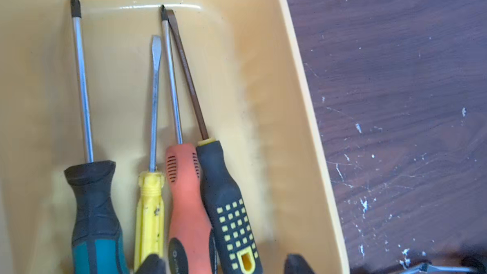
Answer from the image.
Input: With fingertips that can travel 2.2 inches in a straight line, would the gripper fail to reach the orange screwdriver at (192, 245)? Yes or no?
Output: yes
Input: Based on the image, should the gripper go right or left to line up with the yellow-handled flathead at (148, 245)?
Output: left
